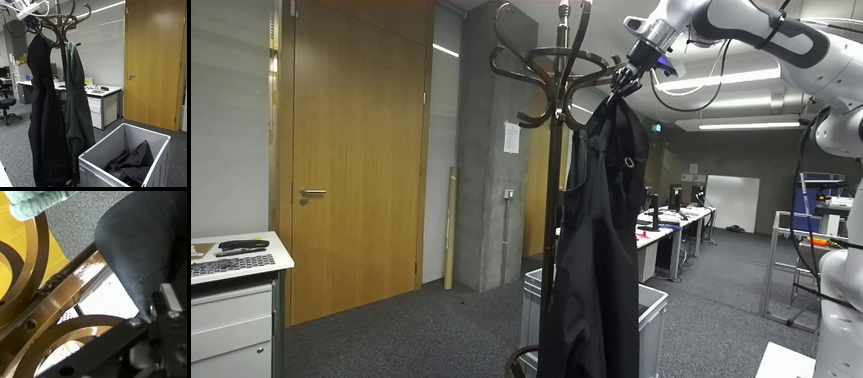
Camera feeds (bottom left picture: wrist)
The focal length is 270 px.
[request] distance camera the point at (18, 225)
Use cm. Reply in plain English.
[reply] Along the camera's viewing axis, the point at (18, 225) is 253.7 centimetres out.
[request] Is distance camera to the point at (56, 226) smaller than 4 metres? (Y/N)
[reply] Y
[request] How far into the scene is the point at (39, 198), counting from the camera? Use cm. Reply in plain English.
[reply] In this image, the depth of the point at (39, 198) is roughly 27.0 centimetres.
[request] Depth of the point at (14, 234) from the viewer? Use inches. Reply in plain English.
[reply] Relative to the camera, the point at (14, 234) sits at a depth of 98.2 inches.
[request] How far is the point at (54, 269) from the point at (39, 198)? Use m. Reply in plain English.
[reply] Taking depth into account, the point at (54, 269) and the point at (39, 198) are 2.422 metres apart.
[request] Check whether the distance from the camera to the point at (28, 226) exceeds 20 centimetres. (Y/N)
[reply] Y
